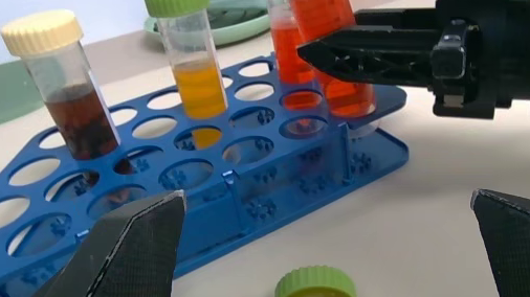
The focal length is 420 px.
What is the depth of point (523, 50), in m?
0.172
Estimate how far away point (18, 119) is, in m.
0.410
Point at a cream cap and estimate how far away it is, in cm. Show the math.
Position in the image: (38, 33)
Edge pixels: (5, 43), (77, 22)
Apparent span = √((77 − 5)² + (43 − 22)²) = 75 px
Real span ≈ 3.3 cm
Distance = focal length × real span ÷ apparent span = 420 × 3.3 ÷ 75 = 18.5 cm
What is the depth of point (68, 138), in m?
0.230
